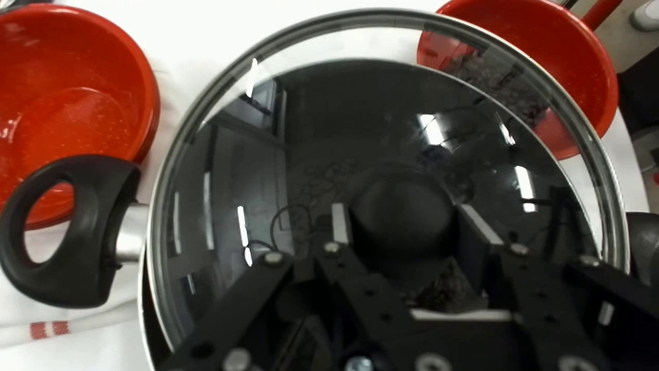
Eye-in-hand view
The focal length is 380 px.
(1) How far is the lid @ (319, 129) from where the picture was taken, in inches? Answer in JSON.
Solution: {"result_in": 8.8}
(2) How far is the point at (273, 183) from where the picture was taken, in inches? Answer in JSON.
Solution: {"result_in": 8.5}
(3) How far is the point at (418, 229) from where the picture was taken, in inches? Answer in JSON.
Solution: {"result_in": 6.2}
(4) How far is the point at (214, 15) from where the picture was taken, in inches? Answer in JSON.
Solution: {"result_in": 14.8}
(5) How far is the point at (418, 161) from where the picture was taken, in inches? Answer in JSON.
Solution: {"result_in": 8.5}
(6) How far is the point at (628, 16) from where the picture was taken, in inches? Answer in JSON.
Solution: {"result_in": 62.7}
